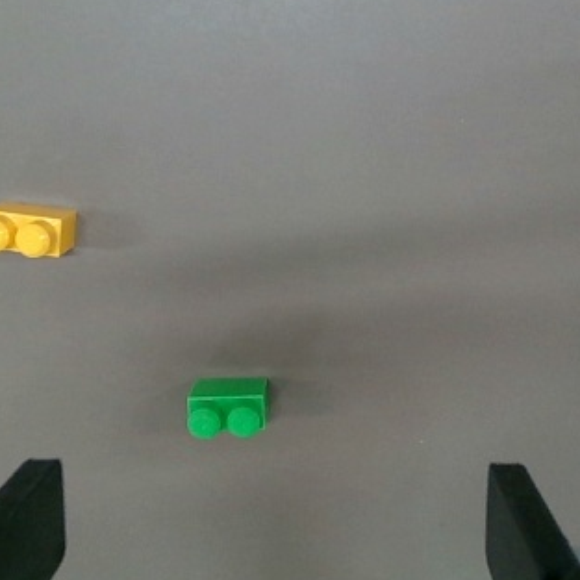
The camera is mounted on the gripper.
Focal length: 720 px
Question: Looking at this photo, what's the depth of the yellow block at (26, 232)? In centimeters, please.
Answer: I'd say 54.7 centimeters.

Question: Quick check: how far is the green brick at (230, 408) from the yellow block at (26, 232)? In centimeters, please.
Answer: Just about 21.3 centimeters.

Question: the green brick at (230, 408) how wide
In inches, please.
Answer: I'd say 2.5 inches.

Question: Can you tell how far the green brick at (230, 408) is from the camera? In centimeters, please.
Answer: 58.7 centimeters, roughly.

